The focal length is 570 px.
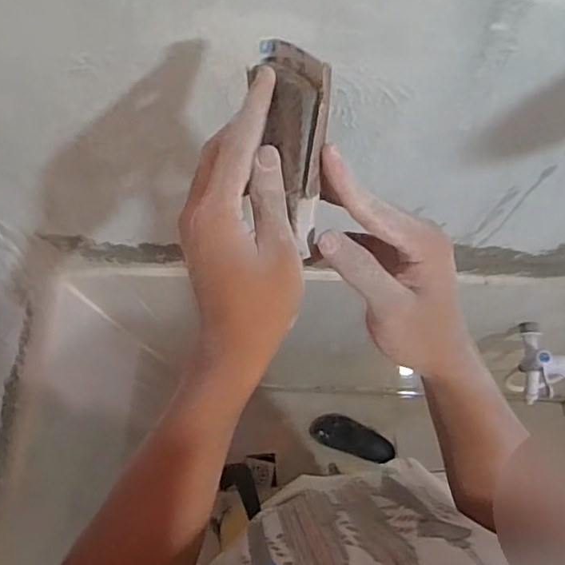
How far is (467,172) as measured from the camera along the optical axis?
1.916 feet

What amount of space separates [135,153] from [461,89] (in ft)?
1.022

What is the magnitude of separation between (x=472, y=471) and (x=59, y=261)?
65.8 cm

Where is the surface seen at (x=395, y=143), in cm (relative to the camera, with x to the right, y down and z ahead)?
(10.9, -13.3, 54.4)

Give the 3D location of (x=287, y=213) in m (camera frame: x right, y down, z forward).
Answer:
(0.003, -0.042, 0.347)

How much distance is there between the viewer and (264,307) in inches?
13.25

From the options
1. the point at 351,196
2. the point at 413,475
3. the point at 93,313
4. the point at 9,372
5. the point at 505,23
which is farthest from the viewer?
the point at 93,313

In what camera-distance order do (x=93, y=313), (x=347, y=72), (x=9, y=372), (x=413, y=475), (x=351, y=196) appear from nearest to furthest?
(x=351, y=196) → (x=347, y=72) → (x=413, y=475) → (x=9, y=372) → (x=93, y=313)

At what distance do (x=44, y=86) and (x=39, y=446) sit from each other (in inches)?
23.16

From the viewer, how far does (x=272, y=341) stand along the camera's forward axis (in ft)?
1.121

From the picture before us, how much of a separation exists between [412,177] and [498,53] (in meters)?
0.189

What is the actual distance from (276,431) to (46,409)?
111.6 cm

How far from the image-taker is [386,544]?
1.164 ft

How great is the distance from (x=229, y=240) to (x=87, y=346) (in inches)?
29.41

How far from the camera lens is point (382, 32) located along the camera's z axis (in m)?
0.409

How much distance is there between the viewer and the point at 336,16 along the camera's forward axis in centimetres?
39.6

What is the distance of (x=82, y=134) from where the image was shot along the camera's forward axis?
54.5cm

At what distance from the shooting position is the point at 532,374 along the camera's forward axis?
3.366 feet

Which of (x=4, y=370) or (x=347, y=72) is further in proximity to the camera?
(x=4, y=370)

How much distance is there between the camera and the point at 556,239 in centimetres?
71.9

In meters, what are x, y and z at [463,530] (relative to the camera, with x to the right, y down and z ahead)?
(0.117, 0.161, 0.361)

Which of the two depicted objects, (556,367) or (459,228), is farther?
(556,367)

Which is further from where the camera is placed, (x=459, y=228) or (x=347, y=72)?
(x=459, y=228)
